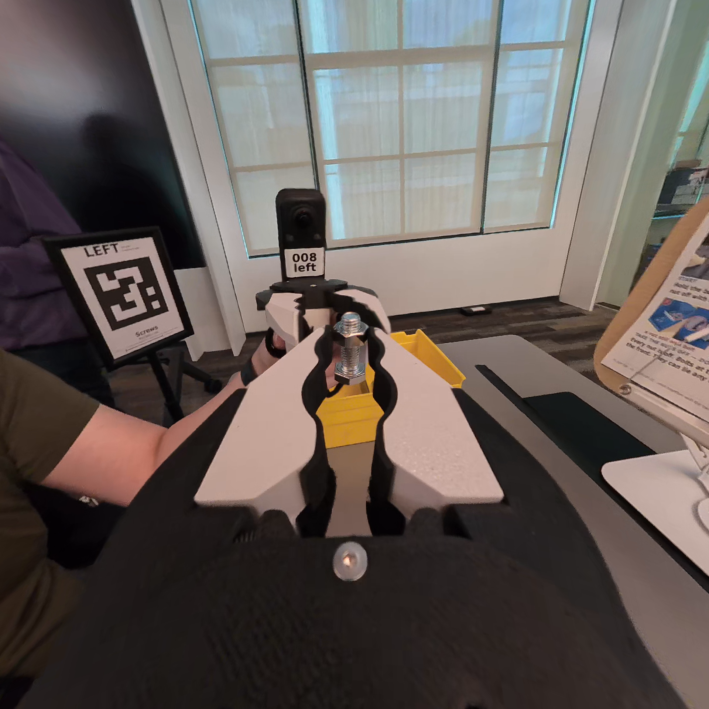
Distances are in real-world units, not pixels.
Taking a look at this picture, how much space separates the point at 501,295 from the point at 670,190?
1499 mm

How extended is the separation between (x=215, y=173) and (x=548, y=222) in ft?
10.157

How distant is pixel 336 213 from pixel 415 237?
784 millimetres

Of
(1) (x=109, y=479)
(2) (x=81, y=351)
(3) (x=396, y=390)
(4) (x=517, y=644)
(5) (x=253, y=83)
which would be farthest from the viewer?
(5) (x=253, y=83)

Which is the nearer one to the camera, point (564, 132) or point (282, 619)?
point (282, 619)

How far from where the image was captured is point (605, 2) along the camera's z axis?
225.8 centimetres

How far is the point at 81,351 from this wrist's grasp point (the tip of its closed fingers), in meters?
1.213

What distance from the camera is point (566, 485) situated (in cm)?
38.5

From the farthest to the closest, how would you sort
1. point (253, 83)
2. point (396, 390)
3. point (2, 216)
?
point (253, 83) → point (2, 216) → point (396, 390)

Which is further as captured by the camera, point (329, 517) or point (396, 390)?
point (329, 517)

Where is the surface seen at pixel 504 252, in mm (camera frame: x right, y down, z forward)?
(1496, -1014, 2965)

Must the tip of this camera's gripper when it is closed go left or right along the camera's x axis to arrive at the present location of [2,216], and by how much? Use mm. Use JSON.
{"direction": "left", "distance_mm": 928}

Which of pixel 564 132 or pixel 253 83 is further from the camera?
pixel 564 132

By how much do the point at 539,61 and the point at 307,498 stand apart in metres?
3.702

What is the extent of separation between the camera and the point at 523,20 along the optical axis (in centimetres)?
230.5

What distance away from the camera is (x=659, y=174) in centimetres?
245.3

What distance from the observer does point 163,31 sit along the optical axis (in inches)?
77.11

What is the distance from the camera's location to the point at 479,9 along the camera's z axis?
7.382 ft

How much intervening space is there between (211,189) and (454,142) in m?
2.114

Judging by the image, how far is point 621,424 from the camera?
1.552 feet

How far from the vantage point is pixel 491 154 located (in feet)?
8.726

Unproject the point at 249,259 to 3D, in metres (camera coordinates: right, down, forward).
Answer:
(-0.953, -0.857, 2.690)

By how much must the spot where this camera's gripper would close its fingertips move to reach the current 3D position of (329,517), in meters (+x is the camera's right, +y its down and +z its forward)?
(-0.030, 0.220, 0.222)

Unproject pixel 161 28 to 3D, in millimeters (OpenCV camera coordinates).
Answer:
(-1266, -2131, 1948)

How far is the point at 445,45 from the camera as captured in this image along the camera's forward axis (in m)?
2.317

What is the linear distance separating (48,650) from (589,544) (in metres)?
0.530

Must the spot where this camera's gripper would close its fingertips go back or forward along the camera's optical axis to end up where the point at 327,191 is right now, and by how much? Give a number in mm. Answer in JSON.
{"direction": "forward", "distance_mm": 2494}
